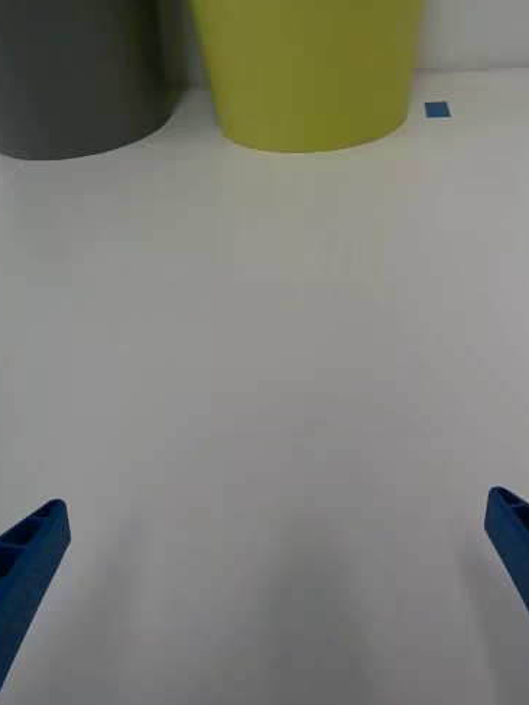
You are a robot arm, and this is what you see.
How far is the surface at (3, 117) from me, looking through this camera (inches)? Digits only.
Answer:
17.4
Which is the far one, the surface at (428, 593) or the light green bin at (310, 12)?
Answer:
light green bin at (310, 12)
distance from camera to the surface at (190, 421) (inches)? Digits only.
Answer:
9.0
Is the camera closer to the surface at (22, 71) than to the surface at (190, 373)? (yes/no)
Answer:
no
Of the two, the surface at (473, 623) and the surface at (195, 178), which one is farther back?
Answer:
surface at (195, 178)
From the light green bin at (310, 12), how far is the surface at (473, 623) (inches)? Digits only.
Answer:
13.9
